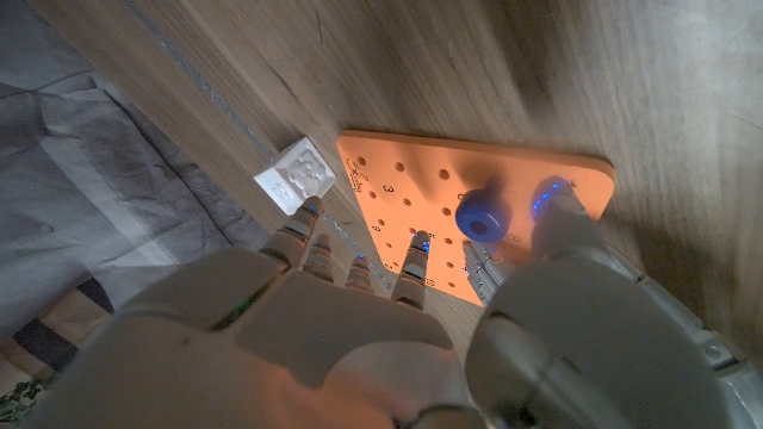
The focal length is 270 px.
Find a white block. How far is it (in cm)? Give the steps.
Position in the image: (298, 178)
Endpoints: (273, 198), (321, 157)
Apparent size = √((321 − 273)² + (198 − 157)²) = 63 px
Real size ≈ 6.4 cm
Distance from the camera = focal length × real size ÷ apparent size = 270 × 6.4 ÷ 63 = 27.4 cm
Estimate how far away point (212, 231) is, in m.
0.519
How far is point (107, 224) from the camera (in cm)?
42.1
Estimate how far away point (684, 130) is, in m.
0.126
